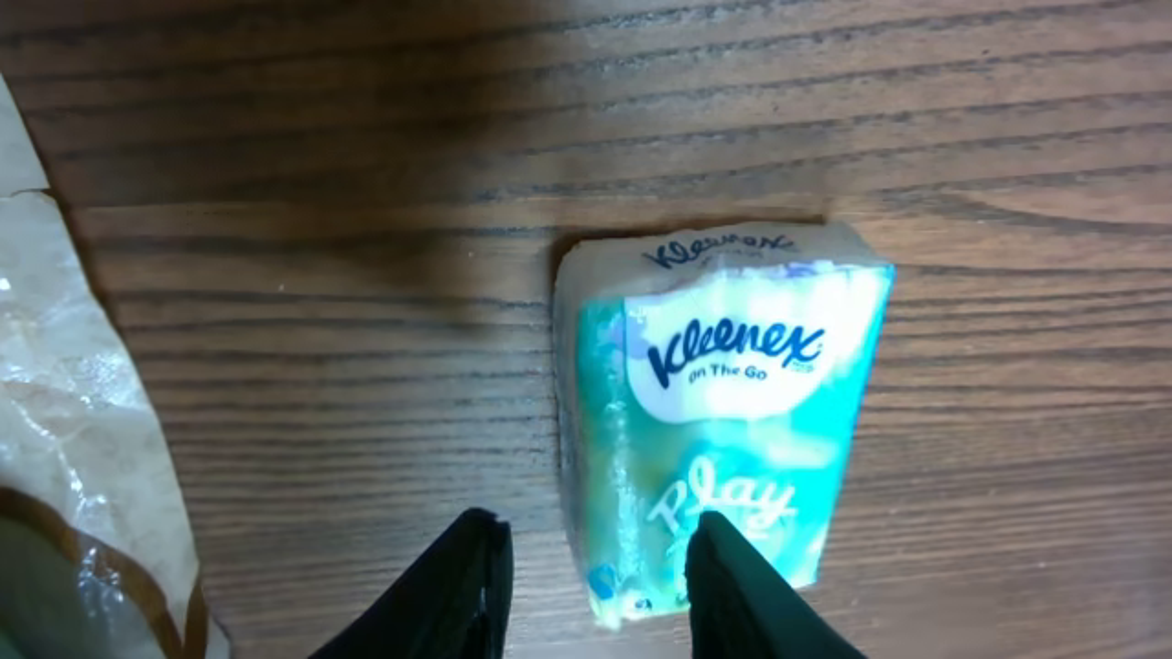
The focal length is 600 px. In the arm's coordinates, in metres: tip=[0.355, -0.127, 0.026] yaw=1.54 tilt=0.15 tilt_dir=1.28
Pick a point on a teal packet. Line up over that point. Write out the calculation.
Teal packet: pixel (718, 321)
Going straight down, the gripper lands at: (575, 505)
Offset right in the image ≈ 0.022 m
Offset up in the image ≈ 0.035 m
Image right, in the arm's axes = (cos(yaw), sin(yaw)) = (cos(1.54), sin(1.54)) = (0.031, 1.000)
Image up, in the arm's axes = (-sin(yaw), cos(yaw)) = (-1.000, 0.031)
Move = offset right × image right + offset up × image up = 0.022 × (0.031, 1.000) + 0.035 × (-1.000, 0.031) = (-0.034, 0.023) m
Target = tip + move = (0.355, -0.127) + (-0.034, 0.023) = (0.321, -0.104) m
Length of the move = √((-0.034)² + 0.023²) = 0.041 m
Lined up before moving (within 0.02 m)? 0.041 ≥ 0.02, so no
